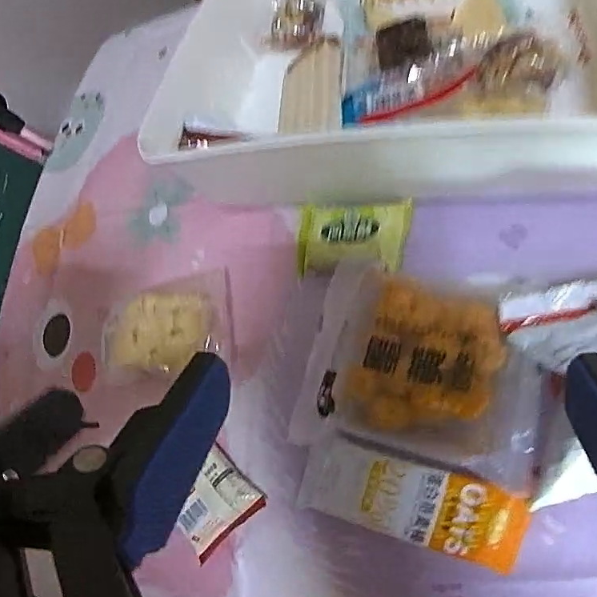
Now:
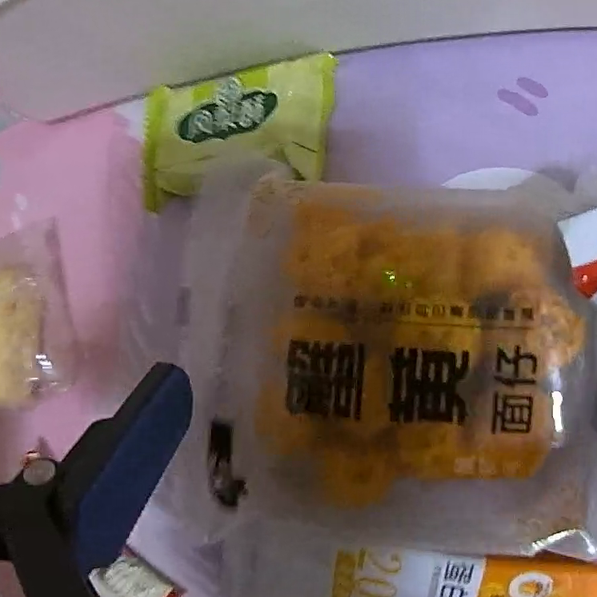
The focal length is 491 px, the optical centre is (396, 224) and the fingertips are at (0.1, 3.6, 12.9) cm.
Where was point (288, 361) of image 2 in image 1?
[368, 347]
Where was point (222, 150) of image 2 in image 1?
[347, 249]
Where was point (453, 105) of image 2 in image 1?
[475, 237]
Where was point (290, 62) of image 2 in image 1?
[387, 205]
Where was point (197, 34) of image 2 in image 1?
[337, 184]
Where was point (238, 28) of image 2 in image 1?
[360, 185]
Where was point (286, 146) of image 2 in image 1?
[381, 251]
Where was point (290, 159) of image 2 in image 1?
[383, 258]
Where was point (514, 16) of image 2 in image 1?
[513, 191]
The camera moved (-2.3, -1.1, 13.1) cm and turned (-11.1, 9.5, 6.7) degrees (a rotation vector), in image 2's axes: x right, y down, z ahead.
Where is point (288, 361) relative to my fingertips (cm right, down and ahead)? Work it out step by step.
In image 1: (368, 347)
Lens distortion: small
With the camera's turn undone = (368, 347) rotated by (11.1, -9.5, -6.7) degrees = (296, 258)
Shift in y = 258 − 361 = -103 px
Pixels from centre = 258 − 224 = 34 px
Depth = (focal length × move down − pixels from centre × move ahead) ÷ shift = (491 × (-1.1) − 34 × 13.1) ÷ (-103) = (-540.1 − 445.4) ÷ (-103) = -985.5 ÷ (-103) = 9.6 cm
Right of the camera ≈ -2.2 cm
Down from the camera ≈ 2.8 cm
Offset = (right, down, depth) − fingertips = (-2.2, 2.8, 9.6) − (0.1, 3.6, 12.9) = (-2.3, -0.8, -3.3) cm
Would closing now pinch that exact spot? maybe
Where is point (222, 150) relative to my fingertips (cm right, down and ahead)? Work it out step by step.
In image 1: (347, 249)
Lens distortion: too large to triangulate
Depth by eye ≈ 14.6 cm
Right of the camera ≈ -5.5 cm
Down from the camera ≈ -2.3 cm
Offset = (right, down, depth) − fingertips = (-5.5, -2.3, 14.6) − (0.1, 3.6, 12.9) = (-5.6, -5.9, 1.7) cm
Would closing now pinch that exact spot? no
